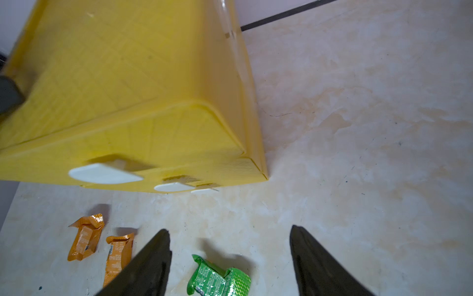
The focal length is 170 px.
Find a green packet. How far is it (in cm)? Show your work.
Position in the image: (214, 282)
Opposite edges: (192, 274), (250, 284)
Span in pixels = √((250 - 192)² + (284 - 274)²) = 59 px
Physical span ≈ 8.1 cm
Depth = focal length · physical span / span in pixels = 170 · 8.1 / 59 = 23.3 cm
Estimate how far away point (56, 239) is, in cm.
36.7
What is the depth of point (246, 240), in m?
0.24
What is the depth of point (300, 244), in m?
0.08
